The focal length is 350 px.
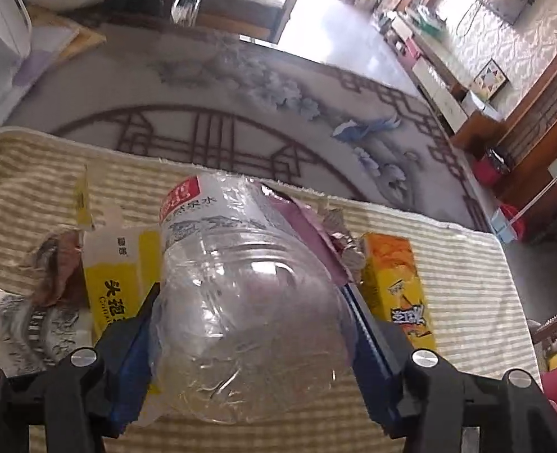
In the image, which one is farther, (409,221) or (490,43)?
(490,43)

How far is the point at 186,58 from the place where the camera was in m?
0.447

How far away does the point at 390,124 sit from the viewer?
547 millimetres

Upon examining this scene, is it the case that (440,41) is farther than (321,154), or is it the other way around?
(440,41)

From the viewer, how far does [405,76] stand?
9.629 feet

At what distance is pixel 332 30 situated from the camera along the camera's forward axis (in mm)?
2954

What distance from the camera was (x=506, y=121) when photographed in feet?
7.270

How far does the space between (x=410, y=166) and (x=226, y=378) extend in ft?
1.556

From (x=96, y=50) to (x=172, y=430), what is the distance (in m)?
0.467

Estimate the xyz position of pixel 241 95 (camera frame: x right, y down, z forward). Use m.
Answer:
(-0.048, -0.174, 0.437)

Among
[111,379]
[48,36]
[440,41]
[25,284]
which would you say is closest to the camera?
[111,379]

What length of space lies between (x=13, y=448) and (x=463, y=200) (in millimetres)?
587

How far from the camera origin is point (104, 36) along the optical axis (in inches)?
15.95

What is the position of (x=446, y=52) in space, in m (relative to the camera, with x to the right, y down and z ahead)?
(1.684, -1.667, 2.792)

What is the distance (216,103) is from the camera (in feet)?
1.335

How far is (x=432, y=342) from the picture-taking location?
0.270 m

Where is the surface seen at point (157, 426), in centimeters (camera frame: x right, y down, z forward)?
(-7.8, 13.5, 19.4)

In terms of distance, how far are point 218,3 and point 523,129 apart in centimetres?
229.9

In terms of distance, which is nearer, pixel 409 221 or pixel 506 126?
pixel 409 221

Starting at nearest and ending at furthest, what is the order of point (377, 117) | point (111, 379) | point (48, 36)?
point (111, 379), point (48, 36), point (377, 117)

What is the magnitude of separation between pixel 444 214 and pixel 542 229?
220.6 centimetres

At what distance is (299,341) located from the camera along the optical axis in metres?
0.092

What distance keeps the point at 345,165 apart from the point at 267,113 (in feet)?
0.399
